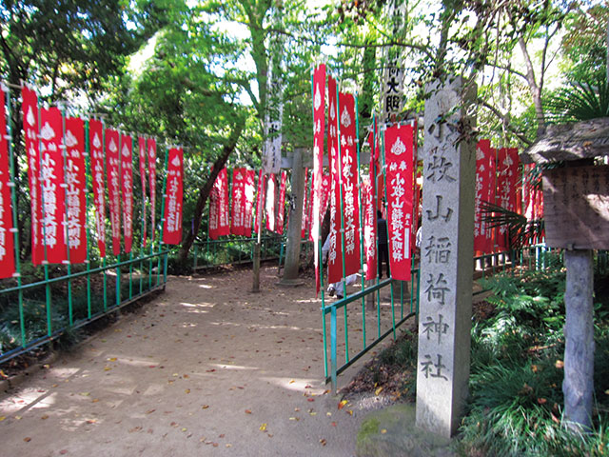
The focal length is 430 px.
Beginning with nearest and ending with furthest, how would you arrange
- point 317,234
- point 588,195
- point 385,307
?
1. point 588,195
2. point 317,234
3. point 385,307

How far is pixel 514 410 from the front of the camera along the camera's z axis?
123 inches

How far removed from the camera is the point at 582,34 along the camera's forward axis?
7.55m

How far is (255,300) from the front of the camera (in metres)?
10.1

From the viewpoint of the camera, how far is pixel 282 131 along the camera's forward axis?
10055 millimetres

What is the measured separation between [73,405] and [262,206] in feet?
24.4

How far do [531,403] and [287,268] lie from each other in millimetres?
9045

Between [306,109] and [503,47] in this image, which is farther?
[306,109]

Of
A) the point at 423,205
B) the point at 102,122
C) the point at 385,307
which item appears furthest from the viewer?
the point at 385,307

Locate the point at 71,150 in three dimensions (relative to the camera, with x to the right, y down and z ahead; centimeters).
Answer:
(-326, -109, 603)

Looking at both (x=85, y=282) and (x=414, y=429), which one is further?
(x=85, y=282)

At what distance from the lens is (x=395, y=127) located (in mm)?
5766

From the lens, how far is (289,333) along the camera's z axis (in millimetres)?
7262

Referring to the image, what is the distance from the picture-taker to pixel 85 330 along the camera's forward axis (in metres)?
6.88

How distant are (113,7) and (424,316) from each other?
8.24 metres

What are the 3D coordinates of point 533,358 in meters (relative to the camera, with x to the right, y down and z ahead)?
(2.25, 1.28, 4.24)

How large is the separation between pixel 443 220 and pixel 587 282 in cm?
104

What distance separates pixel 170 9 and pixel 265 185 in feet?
15.9

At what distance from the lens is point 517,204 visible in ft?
30.7

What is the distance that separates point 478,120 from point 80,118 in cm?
527

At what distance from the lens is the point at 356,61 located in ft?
27.3

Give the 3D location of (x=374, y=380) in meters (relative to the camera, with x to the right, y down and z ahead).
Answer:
(0.77, 1.67, 4.73)

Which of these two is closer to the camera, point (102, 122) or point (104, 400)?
point (104, 400)
